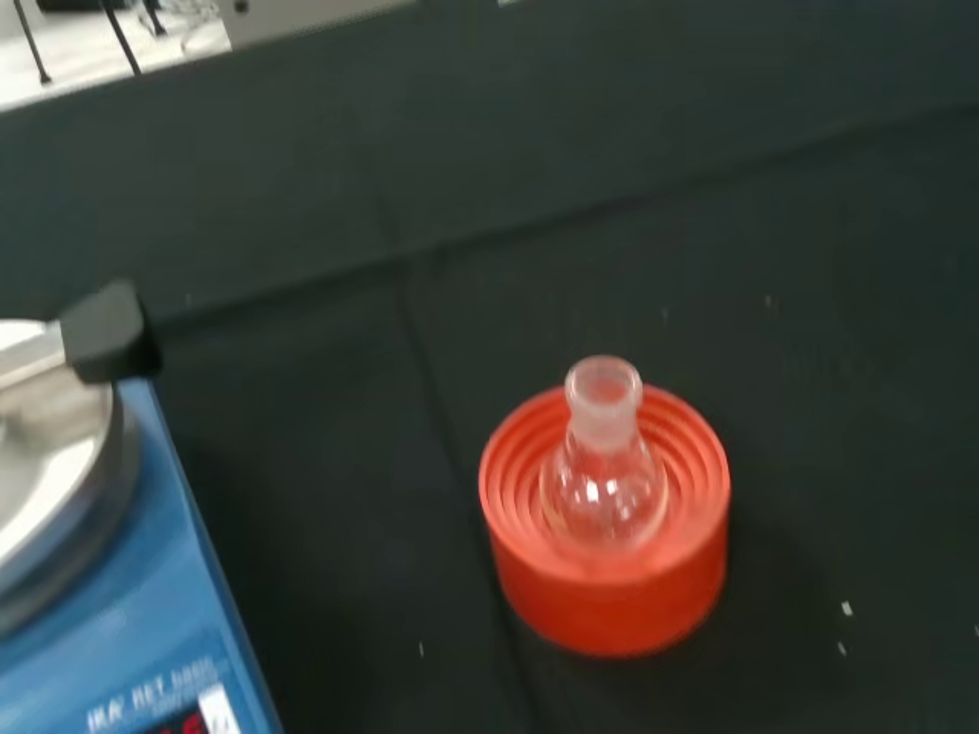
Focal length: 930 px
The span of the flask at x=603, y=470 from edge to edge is 1.6 inches.
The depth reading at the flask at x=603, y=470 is 13.3 inches.
